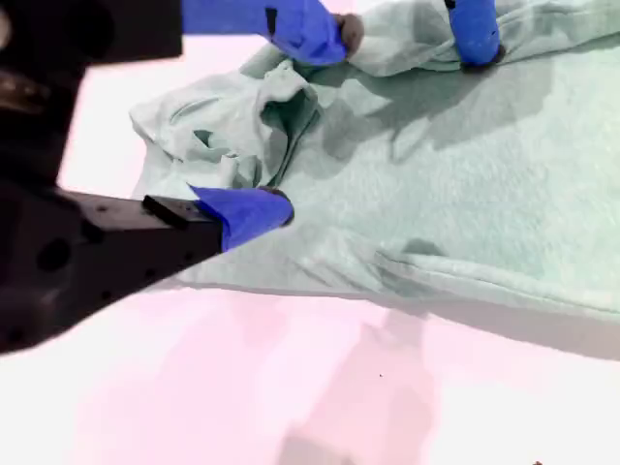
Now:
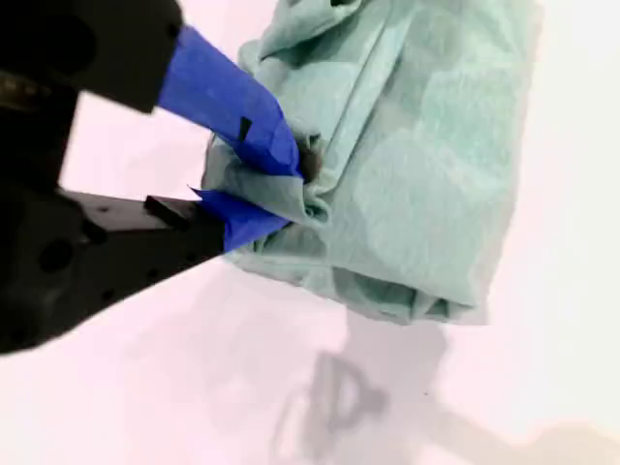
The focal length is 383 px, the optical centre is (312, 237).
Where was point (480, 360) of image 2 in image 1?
[434, 385]
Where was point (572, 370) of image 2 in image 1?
[527, 393]
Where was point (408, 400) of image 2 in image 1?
[356, 435]
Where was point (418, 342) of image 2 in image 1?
[371, 366]
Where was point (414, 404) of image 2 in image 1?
[362, 440]
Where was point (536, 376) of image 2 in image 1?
[491, 401]
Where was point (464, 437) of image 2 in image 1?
out of view
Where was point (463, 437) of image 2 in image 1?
out of view
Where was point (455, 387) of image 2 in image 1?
[407, 418]
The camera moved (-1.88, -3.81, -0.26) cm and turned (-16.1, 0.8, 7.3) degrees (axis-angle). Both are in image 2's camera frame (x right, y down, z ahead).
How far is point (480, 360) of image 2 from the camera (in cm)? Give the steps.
In image 1: (434, 385)
Lens distortion: small
Corrected for the turn = (434, 385) rotated by (16.1, -0.8, -7.3) degrees = (431, 256)
Parallax in y = 256 − 360 = -104 px
Pixels from centre = 256 − 237 = 19 px
Depth = (focal length × move down − pixels from centre × move ahead) ÷ parallax = (383 × (-3.81) − 19 × (-0.26)) ÷ (-104) = (-1459.23 − (-4.94)) ÷ (-104) = -1454.29 ÷ (-104) = 14.0 cm
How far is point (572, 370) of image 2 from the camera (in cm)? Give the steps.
In image 1: (527, 393)
Lens distortion: small
Corrected for the turn = (527, 393) rotated by (16.1, -0.8, -7.3) degrees = (518, 252)
Parallax in y = 252 − 370 = -118 px
Pixels from centre = 252 − 237 = 15 px
Depth = (focal length × move down − pixels from centre × move ahead) ÷ parallax = (383 × (-3.81) − 15 × (-0.26)) ÷ (-118) = (-1459.23 − (-3.9)) ÷ (-118) = -1455.33 ÷ (-118) = 12.3 cm
